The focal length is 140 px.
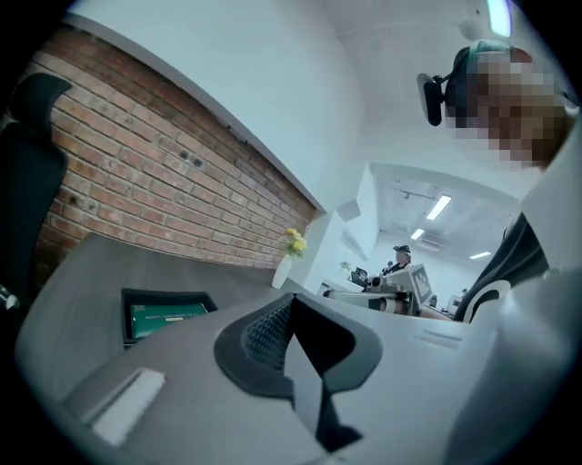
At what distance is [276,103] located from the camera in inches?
21.65

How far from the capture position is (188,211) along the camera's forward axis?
0.55 m

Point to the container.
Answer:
[164,294]

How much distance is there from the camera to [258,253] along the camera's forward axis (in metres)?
0.95

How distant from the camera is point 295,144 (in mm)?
730

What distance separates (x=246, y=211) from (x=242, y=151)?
1.111 ft

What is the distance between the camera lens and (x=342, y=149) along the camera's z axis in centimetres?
114.7

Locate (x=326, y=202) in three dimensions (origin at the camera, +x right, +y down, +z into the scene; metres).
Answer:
(0.294, -0.249, 1.179)

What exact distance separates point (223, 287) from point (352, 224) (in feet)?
6.04

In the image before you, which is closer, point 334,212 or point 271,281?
point 271,281

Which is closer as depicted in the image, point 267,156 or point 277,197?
point 267,156

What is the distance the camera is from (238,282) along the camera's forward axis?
0.62 metres

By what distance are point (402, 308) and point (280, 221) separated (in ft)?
3.03

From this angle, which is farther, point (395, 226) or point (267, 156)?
point (395, 226)

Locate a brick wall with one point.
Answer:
(164,173)

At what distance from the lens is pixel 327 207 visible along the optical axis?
1.23 m

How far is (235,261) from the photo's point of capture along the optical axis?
0.82m

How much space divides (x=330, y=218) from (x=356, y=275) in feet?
6.46

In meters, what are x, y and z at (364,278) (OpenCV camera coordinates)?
(1.435, 0.954, 2.494)
